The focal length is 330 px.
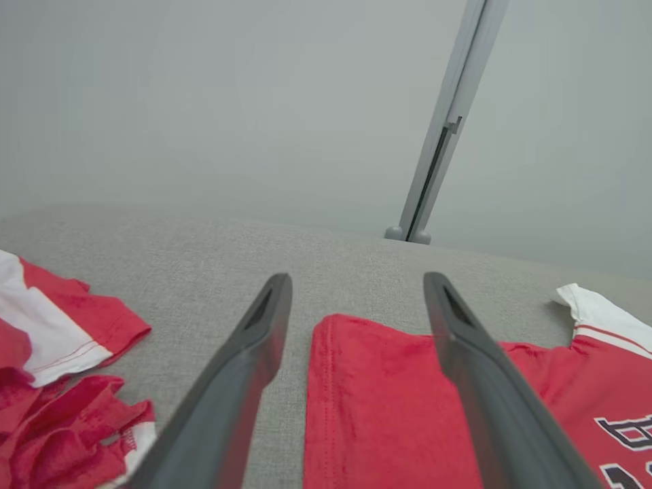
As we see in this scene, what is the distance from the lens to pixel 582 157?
0.679 m

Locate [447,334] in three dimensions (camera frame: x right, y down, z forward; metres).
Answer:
(0.029, 0.022, 0.077)

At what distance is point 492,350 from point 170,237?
0.361 m

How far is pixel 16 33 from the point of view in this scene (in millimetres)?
601

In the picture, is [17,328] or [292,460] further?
[17,328]

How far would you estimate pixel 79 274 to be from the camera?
0.971 ft

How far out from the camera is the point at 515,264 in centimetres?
44.8

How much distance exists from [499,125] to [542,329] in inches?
19.74

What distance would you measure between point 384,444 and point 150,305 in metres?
0.200

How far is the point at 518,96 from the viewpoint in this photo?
0.627m

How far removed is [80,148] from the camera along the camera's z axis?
0.703 m

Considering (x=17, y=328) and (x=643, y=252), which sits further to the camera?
(x=643, y=252)

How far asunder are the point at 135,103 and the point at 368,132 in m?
0.437

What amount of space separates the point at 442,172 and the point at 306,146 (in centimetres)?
29.5

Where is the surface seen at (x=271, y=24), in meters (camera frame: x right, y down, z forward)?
(-0.092, -0.374, 0.588)

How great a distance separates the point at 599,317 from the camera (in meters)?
0.302

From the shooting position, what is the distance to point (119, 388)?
188mm

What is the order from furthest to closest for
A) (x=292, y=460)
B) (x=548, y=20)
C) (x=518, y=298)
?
(x=548, y=20) → (x=518, y=298) → (x=292, y=460)

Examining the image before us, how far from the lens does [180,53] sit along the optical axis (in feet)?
2.016

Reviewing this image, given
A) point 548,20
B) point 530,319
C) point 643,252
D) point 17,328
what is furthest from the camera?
point 643,252

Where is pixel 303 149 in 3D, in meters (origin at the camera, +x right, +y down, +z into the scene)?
(-0.043, -0.192, 0.694)

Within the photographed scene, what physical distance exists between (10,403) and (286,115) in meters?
0.594
